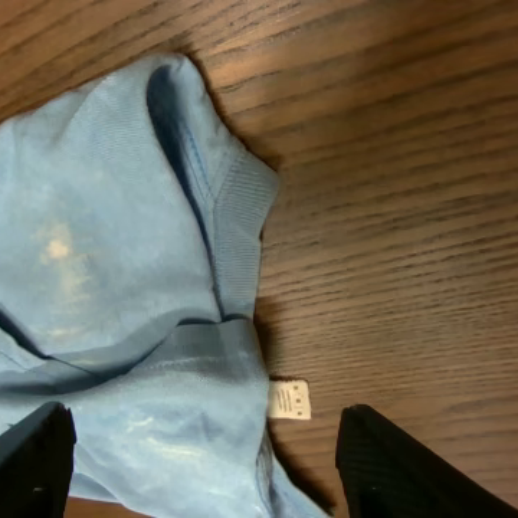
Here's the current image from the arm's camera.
### is the white tag on the gripper's right side
Yes or no?
yes

### How much farther forward along the tool axis is the white tag than the fingertips?
About 0.100 meters.

